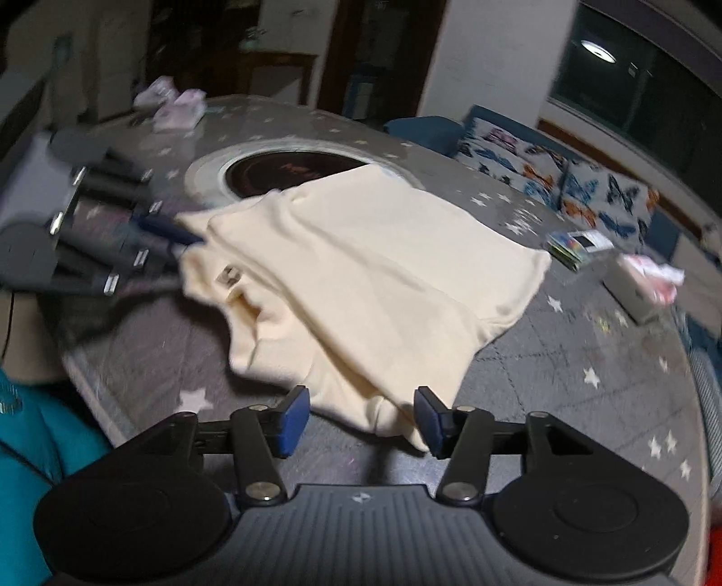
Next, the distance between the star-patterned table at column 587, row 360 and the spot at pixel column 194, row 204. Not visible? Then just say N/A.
42.7 cm
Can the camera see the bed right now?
Nope
